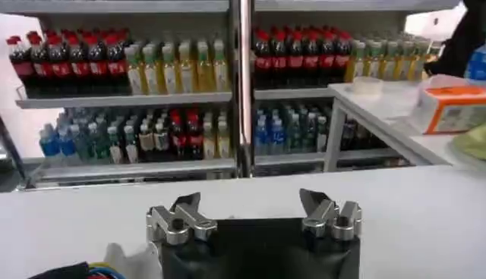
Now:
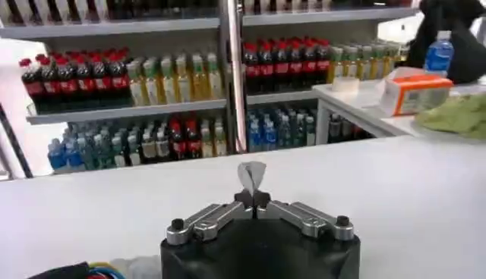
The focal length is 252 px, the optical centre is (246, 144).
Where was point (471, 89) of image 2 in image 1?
out of view
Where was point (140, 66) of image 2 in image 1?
[140, 50]
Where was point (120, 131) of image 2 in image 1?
[117, 119]
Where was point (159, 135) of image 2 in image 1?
[158, 127]
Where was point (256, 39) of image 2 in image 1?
[269, 27]
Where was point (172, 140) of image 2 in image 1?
[172, 133]
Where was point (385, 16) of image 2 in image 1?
[417, 7]
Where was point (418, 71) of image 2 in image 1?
[460, 81]
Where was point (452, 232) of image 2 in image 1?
out of view
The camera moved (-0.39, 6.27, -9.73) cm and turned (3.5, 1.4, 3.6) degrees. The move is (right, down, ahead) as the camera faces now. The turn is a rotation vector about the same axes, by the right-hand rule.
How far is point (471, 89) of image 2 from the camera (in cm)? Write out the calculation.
Match in image 1: out of view, so can't triangulate
Estimated depth ≈ 88.4 cm
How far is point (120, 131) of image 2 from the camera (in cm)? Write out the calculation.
Match in image 1: (117, 119)
Lens distortion: small
With the camera's turn undone = (117, 119) rotated by (-3.5, -1.4, -3.6) degrees = (109, 143)
Shift in y = 143 - 131 = 12 px
Pixels from centre = 143 - 144 = -1 px
Depth = (focal length × move down - pixels from centre × move ahead) / shift = (252 × 6.27 - (-1) × (-9.73)) / 12 = (1580.04 - 9.73) / 12 = 1570.31 / 12 = 130.9 cm
